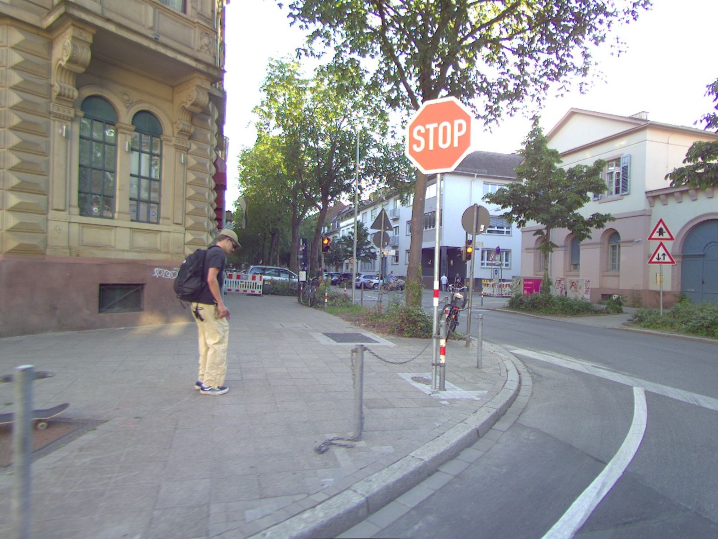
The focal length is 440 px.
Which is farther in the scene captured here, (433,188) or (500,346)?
(433,188)

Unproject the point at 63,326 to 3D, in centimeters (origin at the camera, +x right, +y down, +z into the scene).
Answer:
(-517, 96, 781)

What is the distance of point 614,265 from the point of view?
2313cm

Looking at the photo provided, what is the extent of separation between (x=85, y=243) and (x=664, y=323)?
615 inches

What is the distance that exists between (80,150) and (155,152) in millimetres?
1465

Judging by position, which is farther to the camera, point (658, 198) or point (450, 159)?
point (658, 198)

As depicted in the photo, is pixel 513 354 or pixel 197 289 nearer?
pixel 197 289

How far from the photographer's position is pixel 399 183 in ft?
82.3

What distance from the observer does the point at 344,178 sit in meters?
28.0

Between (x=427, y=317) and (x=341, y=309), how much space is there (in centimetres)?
357

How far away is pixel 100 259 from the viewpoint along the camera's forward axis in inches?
332

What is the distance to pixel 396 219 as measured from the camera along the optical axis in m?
51.4

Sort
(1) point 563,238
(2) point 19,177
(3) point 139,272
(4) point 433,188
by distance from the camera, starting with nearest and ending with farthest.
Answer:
(2) point 19,177 → (3) point 139,272 → (1) point 563,238 → (4) point 433,188

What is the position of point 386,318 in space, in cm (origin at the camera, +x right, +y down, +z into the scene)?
(65, 112, 1056)

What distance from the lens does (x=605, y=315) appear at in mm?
16481

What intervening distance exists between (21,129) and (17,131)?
0.14 metres

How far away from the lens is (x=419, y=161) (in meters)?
5.62

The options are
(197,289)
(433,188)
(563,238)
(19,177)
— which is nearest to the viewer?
(197,289)

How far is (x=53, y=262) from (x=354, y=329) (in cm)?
563

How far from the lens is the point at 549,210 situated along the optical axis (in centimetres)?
1892

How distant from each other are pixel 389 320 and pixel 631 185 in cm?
1844

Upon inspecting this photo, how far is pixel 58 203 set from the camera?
7.93 meters

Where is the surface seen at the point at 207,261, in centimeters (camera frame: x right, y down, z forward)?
(-154, -8, 450)
